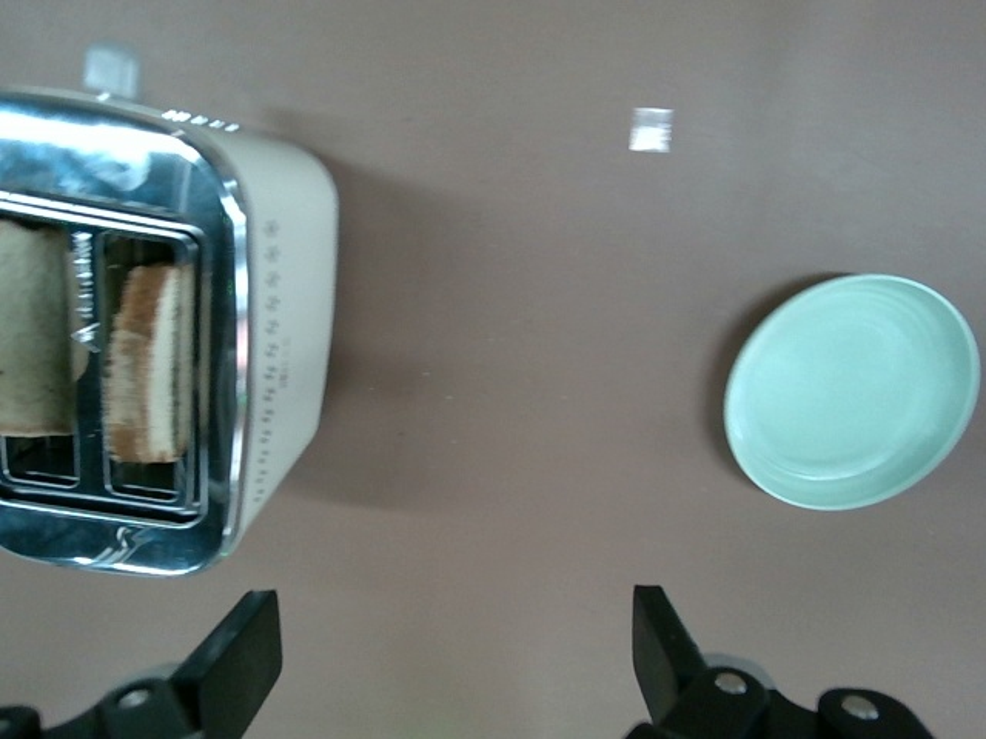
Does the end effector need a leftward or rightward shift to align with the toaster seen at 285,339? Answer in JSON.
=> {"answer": "left"}
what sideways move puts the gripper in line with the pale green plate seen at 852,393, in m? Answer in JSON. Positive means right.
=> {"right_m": 0.301}
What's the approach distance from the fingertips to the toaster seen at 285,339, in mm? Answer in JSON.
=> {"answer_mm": 189}
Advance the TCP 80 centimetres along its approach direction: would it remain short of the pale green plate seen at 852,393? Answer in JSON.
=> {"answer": false}
